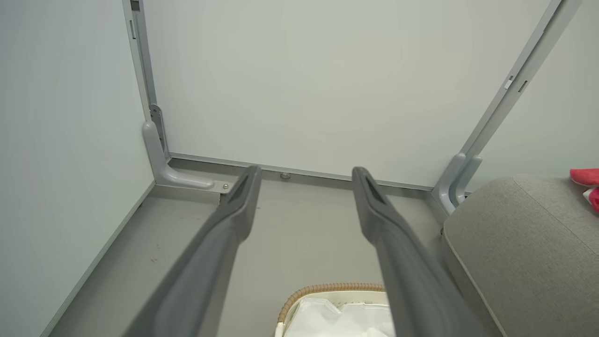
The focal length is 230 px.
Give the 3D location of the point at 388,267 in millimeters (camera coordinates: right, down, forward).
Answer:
(29, 30, 75)

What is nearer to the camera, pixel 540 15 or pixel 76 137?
pixel 76 137

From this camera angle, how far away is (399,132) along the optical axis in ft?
2.434

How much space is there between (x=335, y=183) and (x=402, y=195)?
0.929 ft

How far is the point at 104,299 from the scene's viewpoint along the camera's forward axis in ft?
1.559

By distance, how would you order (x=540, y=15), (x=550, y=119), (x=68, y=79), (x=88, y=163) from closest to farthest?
(x=68, y=79) → (x=88, y=163) → (x=540, y=15) → (x=550, y=119)

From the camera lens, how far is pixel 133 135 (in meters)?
0.532

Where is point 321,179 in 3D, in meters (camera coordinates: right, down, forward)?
(0.087, 0.011, 0.953)

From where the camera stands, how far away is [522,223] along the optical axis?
443 millimetres

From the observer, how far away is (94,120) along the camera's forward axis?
404 millimetres

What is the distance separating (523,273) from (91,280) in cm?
93.1

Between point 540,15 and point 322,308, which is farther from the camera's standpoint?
point 540,15

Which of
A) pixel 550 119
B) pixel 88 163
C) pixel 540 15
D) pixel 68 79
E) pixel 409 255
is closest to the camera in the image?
pixel 409 255

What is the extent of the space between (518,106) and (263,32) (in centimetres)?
80.7

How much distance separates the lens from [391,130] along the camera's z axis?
73.7 cm

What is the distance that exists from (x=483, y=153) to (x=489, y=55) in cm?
34.4

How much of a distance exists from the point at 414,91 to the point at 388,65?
0.117 m

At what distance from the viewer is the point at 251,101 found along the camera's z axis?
2.220ft

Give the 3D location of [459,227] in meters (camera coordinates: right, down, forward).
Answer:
(0.419, 0.133, 0.590)

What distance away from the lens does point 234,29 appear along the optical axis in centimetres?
56.4

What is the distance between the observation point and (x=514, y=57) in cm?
60.4

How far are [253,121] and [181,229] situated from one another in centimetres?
38.9

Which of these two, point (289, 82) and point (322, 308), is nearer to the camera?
point (322, 308)
